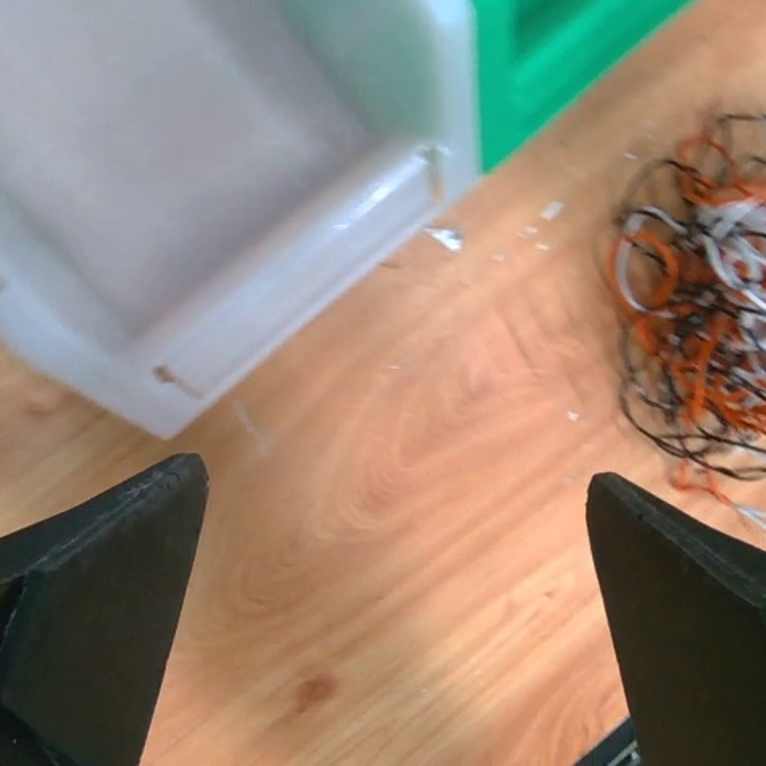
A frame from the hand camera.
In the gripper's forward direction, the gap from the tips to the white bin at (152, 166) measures 4.0 in.
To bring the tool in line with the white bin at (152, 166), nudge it left.
